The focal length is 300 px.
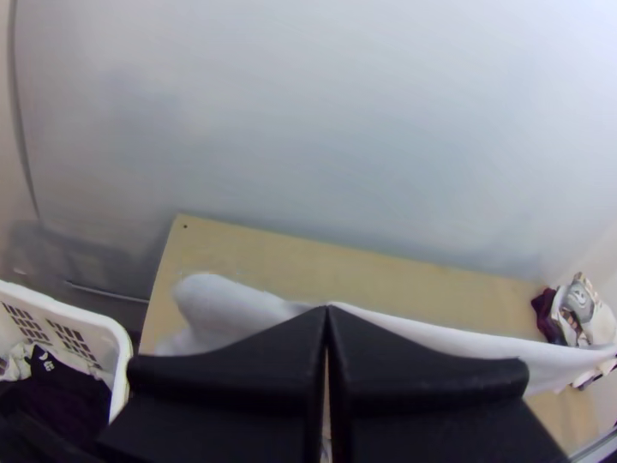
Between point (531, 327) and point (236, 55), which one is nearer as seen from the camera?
point (236, 55)

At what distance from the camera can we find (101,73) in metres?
0.322

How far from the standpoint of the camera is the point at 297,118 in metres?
0.432

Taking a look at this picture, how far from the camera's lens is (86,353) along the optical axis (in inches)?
14.84

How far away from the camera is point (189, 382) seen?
0.038m

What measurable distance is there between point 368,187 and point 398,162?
73 mm

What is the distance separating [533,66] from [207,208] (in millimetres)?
668

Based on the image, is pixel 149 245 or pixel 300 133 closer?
pixel 300 133

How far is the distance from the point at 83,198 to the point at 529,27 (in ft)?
2.921

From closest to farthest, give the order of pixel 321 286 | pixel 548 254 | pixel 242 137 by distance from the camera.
pixel 242 137, pixel 321 286, pixel 548 254

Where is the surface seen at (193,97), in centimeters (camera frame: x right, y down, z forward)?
(-17.4, -19.9, 38.5)

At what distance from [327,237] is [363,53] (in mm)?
376

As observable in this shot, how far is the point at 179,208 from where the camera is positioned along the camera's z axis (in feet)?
1.745

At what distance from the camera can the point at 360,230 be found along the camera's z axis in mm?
621

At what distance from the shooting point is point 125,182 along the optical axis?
1.548 feet

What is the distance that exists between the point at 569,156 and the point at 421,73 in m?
0.480

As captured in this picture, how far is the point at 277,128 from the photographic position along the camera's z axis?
440 mm

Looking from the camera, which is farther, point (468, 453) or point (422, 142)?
point (422, 142)

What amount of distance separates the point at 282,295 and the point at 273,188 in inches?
7.43

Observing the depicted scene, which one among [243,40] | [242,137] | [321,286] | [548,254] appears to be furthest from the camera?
[548,254]

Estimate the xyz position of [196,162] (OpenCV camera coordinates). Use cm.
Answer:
(-19.0, -11.7, 46.7)

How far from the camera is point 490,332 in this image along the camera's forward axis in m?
0.573

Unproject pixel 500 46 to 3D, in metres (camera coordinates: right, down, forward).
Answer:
(0.306, -0.305, 0.335)
